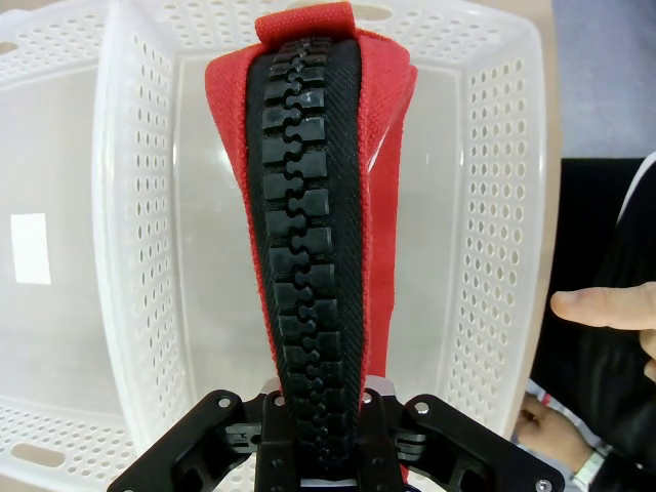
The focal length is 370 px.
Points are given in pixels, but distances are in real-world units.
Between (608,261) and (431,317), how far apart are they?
0.21 meters

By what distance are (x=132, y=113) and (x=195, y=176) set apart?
66 mm

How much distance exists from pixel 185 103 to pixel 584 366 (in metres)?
0.42

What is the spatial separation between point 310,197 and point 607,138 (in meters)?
1.79

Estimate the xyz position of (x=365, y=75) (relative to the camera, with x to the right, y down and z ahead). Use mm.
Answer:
(8, -37, 72)

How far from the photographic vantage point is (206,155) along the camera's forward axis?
0.21 metres

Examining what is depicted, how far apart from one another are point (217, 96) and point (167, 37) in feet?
0.47

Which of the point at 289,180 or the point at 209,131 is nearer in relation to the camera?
the point at 289,180

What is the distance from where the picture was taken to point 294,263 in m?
0.07

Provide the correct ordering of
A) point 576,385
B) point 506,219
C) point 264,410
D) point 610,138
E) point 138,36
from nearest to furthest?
point 264,410 < point 138,36 < point 506,219 < point 576,385 < point 610,138

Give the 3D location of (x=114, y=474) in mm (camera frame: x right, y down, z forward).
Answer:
(-142, 147, 186)

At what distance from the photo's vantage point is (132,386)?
16.3 cm

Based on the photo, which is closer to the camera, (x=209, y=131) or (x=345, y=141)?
(x=345, y=141)

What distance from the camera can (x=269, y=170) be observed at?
0.220 feet

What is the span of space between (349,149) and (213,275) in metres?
0.18

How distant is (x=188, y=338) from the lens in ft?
0.77

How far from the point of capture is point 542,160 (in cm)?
16.5

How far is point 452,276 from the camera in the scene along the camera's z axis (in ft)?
0.80

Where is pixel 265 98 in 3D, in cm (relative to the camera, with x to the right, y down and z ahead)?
(-1.2, -2.9, 6.6)

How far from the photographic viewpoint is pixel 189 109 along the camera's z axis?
0.683 feet

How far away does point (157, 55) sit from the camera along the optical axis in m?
0.17

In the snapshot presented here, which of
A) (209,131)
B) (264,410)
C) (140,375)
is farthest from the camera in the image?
(209,131)

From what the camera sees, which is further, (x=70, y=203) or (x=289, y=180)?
(x=70, y=203)
